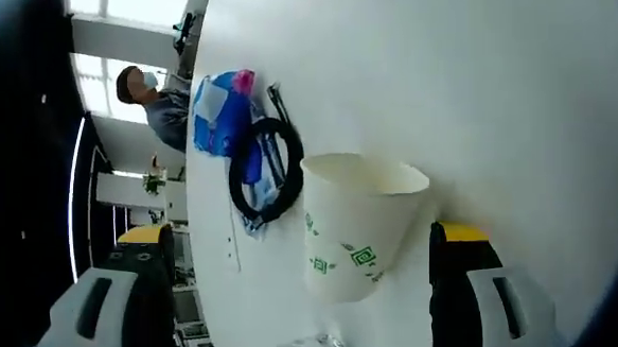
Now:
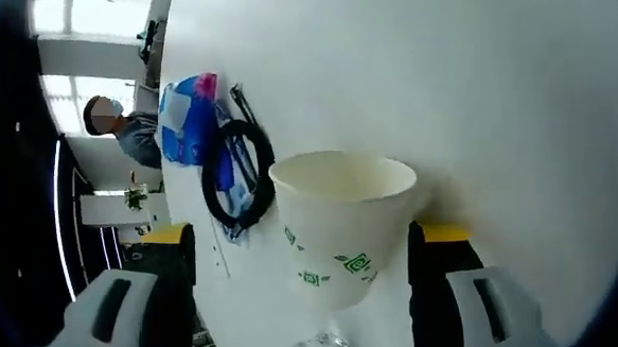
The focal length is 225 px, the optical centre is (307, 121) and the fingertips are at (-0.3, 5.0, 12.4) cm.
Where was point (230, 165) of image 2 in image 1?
[259, 160]
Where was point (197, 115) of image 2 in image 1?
[232, 109]
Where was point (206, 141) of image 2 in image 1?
[237, 135]
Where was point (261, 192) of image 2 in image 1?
[286, 189]
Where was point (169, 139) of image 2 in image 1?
[201, 128]
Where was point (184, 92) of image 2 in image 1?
[222, 86]
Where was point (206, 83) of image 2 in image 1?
[243, 79]
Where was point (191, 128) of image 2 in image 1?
[224, 121]
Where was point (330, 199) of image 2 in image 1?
[355, 190]
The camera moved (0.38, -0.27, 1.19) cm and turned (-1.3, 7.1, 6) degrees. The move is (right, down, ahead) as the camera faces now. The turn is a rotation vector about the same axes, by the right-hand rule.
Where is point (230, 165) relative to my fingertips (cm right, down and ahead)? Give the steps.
In image 1: (259, 160)
Lens distortion: small
Without the rotation = (259, 160) rotated by (1.3, -7.1, -6) degrees = (233, 162)
Parallax in x = 233 - 230 = 3 px, too small to triangulate
Estimated depth ≈ 27.3 cm
Right of the camera ≈ -9.9 cm
Down from the camera ≈ 5.6 cm
From the fingertips = (right, down, depth) - fingertips = (-9.9, 5.6, 27.3) - (-0.3, 5.0, 12.4) = (-9.6, 0.6, 14.9) cm
Between the fingers? no
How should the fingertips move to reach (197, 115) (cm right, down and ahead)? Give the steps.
In image 1: (232, 109)
Lens distortion: small
Without the rotation = (232, 109) rotated by (1.3, -7.1, -6) degrees = (198, 113)
Parallax in y = 113 - 115 = -2 px, too small to triangulate
Estimated depth ≈ 28.8 cm
Right of the camera ≈ -15.4 cm
Down from the camera ≈ -0.9 cm
From the fingertips = (right, down, depth) - fingertips = (-15.4, -0.9, 28.8) - (-0.3, 5.0, 12.4) = (-15.1, -5.9, 16.4) cm
Between the fingers? no
